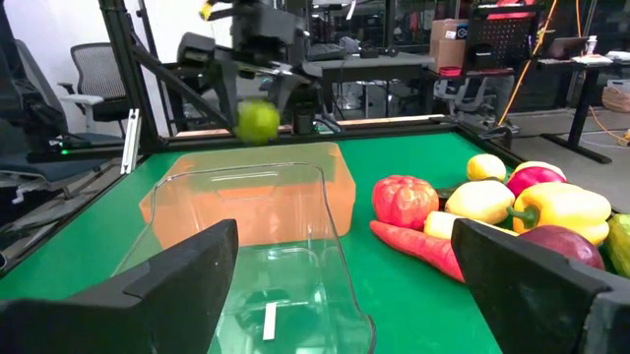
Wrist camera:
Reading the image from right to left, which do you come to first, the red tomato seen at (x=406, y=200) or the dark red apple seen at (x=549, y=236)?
The dark red apple
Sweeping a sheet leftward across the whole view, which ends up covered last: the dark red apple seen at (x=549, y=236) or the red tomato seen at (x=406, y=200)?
The red tomato
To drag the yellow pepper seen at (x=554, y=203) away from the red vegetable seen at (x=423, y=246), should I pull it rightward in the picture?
Yes
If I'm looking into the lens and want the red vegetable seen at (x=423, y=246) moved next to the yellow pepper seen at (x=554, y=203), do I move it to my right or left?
Left
